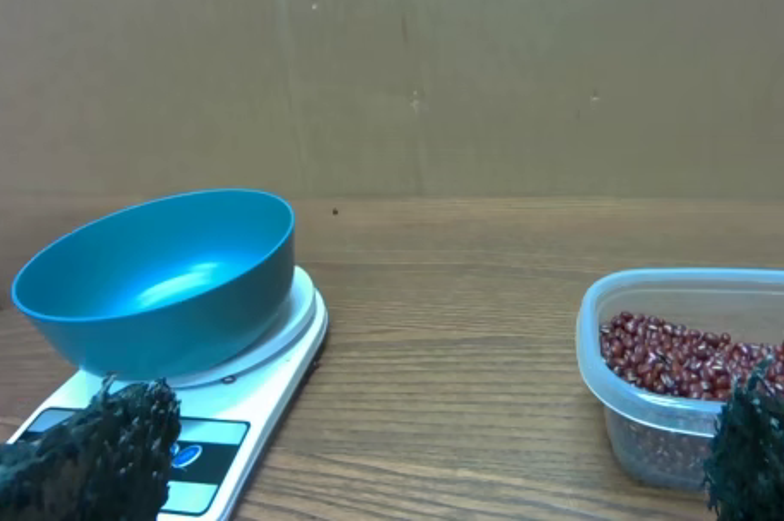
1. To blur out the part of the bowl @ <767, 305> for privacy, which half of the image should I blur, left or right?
right
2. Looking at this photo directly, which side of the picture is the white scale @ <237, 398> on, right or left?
left
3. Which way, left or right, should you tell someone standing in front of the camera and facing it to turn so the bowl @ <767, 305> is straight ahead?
left
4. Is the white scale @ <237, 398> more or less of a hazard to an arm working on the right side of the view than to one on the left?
less
